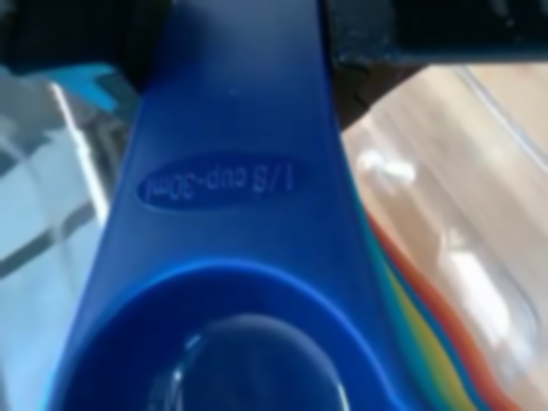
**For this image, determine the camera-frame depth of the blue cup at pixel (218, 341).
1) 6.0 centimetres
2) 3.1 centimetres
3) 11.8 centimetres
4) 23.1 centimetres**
1

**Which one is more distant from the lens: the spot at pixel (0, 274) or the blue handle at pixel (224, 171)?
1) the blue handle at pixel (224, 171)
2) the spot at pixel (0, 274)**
2

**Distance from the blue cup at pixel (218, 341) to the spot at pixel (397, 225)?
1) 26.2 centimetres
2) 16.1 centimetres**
2

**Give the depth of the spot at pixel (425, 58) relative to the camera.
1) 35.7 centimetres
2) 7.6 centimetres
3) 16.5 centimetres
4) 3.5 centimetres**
4

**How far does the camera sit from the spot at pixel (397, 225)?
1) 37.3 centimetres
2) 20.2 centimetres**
2

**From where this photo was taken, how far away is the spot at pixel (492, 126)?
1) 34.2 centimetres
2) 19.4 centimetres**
2

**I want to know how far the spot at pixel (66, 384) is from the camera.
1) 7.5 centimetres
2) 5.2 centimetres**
2

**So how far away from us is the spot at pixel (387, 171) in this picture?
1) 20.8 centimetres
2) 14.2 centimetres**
1

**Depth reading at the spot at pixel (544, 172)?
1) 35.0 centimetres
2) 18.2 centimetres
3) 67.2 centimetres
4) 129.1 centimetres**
2

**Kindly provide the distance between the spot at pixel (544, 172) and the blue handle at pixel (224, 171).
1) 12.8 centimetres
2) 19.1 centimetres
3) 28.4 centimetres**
2

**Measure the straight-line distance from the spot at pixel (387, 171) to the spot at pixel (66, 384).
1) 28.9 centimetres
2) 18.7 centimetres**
2

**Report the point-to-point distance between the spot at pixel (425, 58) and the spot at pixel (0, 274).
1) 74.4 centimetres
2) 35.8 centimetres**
2

